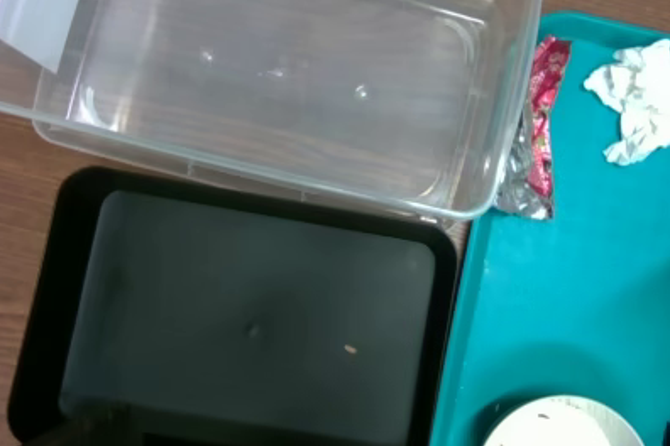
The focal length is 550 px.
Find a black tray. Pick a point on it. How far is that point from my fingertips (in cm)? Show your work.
Where the fingertips would meet: at (398, 432), depth ~ 9.5 cm
Black tray: at (242, 311), depth ~ 39.6 cm
Forward = object depth - fingertip depth = 39.6 - 9.5 = 30.1 cm
Right of the fingertips ~ -11.5 cm
Down from the fingertips ~ 1.9 cm
Total distance = sqrt(forward**2 + right**2 + down**2) = sqrt(30.1**2 + (-11.5)**2 + 1.9**2) = 32.3 cm
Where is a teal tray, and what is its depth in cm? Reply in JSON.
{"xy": [615, 293], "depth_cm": 41.7}
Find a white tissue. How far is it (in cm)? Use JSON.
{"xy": [652, 90], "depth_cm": 40.2}
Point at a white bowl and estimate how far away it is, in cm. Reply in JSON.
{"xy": [535, 440], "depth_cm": 39.1}
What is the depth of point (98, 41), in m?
0.403
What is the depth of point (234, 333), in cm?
39.5
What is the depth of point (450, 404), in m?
0.399
